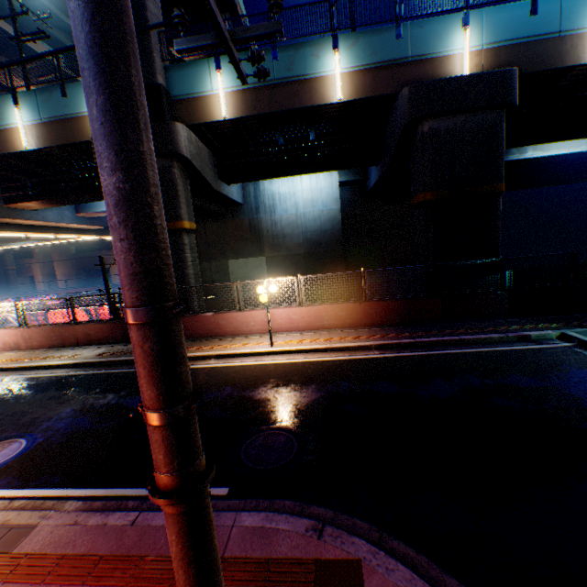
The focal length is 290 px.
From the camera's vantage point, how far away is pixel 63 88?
13547 mm

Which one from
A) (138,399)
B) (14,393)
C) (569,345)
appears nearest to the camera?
(138,399)

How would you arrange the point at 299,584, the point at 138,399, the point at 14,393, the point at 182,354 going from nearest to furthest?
the point at 182,354, the point at 299,584, the point at 138,399, the point at 14,393

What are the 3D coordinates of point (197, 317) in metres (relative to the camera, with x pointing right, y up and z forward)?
(-4.00, -1.02, 12.26)

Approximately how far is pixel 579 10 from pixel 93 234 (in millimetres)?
33981

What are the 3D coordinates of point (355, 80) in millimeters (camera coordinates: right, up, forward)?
(2610, 8991, 12375)

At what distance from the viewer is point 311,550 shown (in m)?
3.29

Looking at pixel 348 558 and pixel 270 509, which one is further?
pixel 270 509

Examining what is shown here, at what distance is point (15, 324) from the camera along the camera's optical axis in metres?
39.5

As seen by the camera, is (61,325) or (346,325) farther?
(61,325)

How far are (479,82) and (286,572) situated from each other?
15459mm

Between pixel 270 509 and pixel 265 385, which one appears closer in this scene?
pixel 270 509

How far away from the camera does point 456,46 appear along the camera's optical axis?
1179 centimetres

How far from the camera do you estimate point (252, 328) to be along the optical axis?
39.7 ft

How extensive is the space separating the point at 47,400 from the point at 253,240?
54.1ft

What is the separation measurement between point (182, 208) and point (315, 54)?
867cm

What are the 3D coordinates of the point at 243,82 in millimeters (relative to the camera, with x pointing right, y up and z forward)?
(-560, 2368, 3287)

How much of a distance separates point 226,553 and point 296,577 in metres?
0.87

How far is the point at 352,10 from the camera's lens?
40.9ft

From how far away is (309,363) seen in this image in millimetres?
9125

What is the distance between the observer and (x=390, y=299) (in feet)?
37.9

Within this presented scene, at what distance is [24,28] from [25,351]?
96.5 feet

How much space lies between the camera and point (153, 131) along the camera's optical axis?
1271 cm
